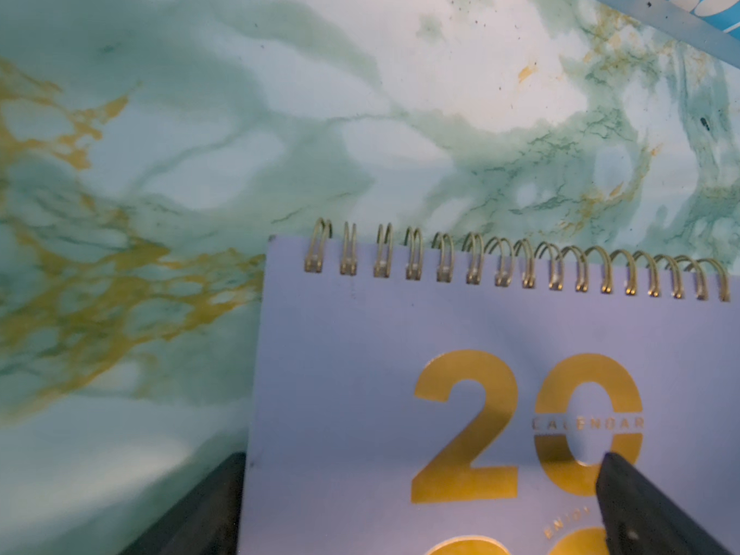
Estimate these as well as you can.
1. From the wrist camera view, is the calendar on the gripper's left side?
no
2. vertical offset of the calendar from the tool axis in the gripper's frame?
16 mm up
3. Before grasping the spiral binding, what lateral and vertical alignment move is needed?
8 mm to the right and 42 mm up
